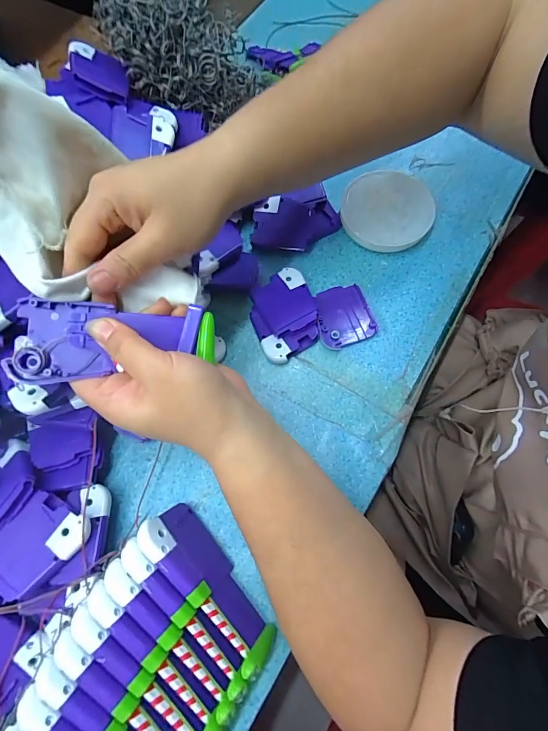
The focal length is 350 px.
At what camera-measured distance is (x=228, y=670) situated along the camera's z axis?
0.744ft

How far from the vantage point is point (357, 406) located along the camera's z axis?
1.023 feet

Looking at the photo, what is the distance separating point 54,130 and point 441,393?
1.461 ft

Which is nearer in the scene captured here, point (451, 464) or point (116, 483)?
point (116, 483)

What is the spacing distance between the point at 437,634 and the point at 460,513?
0.166 metres

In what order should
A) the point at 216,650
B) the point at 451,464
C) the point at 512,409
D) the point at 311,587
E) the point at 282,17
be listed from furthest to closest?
the point at 282,17 > the point at 451,464 > the point at 512,409 > the point at 216,650 > the point at 311,587

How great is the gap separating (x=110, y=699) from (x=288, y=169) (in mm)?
356

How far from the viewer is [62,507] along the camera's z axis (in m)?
0.255

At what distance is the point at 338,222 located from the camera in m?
0.362

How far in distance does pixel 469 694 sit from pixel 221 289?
335 mm

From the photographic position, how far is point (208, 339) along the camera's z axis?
23.9 centimetres

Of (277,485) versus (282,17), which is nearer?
(277,485)

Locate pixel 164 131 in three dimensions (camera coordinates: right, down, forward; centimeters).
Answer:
(-9.9, -21.2, 32.1)

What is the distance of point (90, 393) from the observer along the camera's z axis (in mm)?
218

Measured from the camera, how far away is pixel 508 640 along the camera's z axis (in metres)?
0.216

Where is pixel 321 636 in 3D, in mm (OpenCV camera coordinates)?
(27, 155, 202)

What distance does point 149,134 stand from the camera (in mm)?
314

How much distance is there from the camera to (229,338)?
33.4cm

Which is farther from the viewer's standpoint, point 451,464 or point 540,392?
point 451,464

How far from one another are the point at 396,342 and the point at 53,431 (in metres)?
0.298

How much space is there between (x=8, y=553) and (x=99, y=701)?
11.0 cm

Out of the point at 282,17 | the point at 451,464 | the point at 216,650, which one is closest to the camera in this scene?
the point at 216,650

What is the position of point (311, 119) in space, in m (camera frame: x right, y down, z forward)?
(0.023, -0.150, 0.215)
